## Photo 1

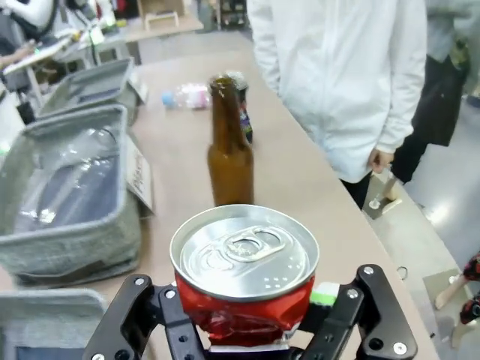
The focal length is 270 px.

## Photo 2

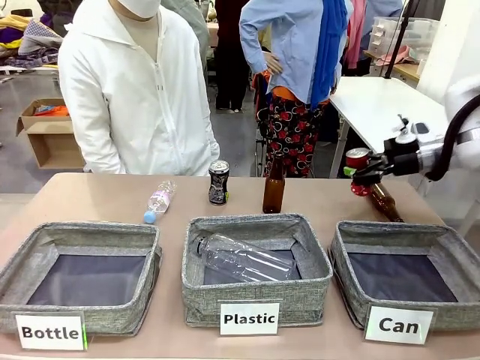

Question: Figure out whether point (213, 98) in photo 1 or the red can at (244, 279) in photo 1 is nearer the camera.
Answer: the red can at (244, 279) in photo 1

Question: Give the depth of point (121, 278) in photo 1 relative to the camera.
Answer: 12.2 inches

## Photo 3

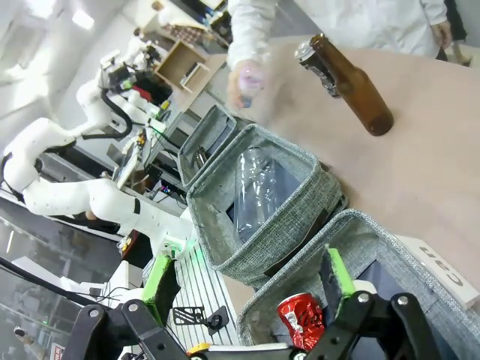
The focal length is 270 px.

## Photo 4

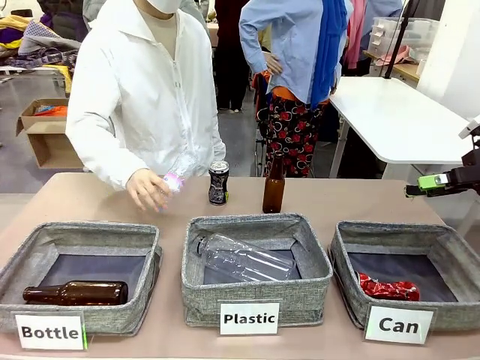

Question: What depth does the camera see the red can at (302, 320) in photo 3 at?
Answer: 11.5 inches

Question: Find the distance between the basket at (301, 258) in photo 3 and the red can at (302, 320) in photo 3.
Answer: 3.0 inches

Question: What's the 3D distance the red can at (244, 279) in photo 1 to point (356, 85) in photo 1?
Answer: 23.5 inches

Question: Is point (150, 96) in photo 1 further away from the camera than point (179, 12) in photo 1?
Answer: nope

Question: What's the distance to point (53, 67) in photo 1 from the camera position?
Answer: 76.6 inches

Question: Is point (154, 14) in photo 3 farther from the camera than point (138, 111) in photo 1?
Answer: yep

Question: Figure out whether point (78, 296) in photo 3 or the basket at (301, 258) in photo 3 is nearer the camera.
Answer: the basket at (301, 258) in photo 3

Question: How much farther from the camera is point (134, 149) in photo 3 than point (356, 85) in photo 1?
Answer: 81.3 inches

